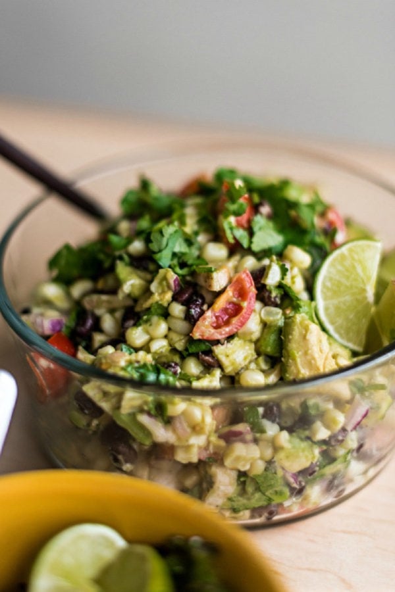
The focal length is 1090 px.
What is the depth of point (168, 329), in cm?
43.4
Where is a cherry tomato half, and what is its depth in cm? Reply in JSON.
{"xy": [228, 310], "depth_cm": 42.8}
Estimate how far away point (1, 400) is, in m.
0.382
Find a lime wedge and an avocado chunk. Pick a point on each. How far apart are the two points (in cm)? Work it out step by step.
Lime wedge: at (348, 291), depth ≈ 45.4 cm
Avocado chunk: at (306, 349), depth ≈ 41.7 cm
Gap across the image ≈ 3.1 cm
Depth gap = 45.4 - 41.7 = 3.7 cm
Distance = √(gap across the image² + depth gap²) = √(3.1² + 3.7²) = 4.8 cm
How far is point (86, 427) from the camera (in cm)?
41.6
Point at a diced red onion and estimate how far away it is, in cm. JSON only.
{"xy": [355, 414], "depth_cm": 40.9}
